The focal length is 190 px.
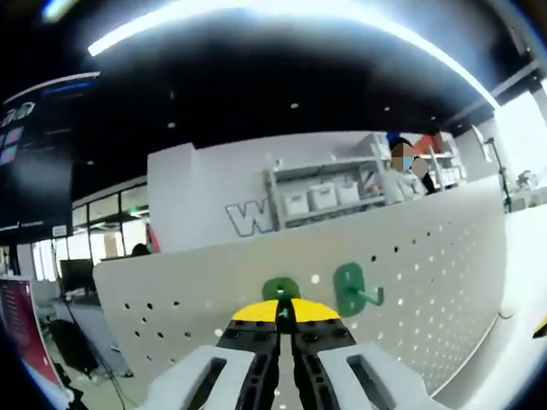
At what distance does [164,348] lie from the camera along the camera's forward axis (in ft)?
0.34

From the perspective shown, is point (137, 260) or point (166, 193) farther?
point (166, 193)

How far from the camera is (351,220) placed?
136 mm

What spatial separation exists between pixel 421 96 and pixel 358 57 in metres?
1.57

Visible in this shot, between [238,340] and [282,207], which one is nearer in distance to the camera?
[238,340]

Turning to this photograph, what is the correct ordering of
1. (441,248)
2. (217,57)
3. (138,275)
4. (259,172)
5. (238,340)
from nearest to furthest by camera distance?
(238,340), (138,275), (441,248), (217,57), (259,172)

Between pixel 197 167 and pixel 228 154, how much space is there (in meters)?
0.48

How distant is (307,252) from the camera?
12.9 centimetres

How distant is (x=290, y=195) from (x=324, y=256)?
198.8 centimetres

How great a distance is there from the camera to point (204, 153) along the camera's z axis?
8.773ft

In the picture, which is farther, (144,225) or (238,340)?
(144,225)

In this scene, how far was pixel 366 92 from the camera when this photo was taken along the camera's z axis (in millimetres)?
2089

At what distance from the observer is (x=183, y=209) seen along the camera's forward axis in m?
2.34

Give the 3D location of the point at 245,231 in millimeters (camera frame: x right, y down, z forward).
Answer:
(-378, 357, 2552)

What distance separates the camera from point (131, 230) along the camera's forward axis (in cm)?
273.8

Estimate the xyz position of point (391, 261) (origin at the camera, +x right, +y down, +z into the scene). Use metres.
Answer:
(0.098, 0.047, 0.135)

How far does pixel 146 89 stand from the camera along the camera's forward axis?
144.4cm

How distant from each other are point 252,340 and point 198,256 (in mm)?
75

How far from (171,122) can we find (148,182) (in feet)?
3.06

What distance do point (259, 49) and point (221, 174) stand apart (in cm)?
173.1

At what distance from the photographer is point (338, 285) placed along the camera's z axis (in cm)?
12.7

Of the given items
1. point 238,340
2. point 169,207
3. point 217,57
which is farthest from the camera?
point 169,207

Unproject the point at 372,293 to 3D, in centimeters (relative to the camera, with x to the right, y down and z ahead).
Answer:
(7.9, 7.1, 12.8)
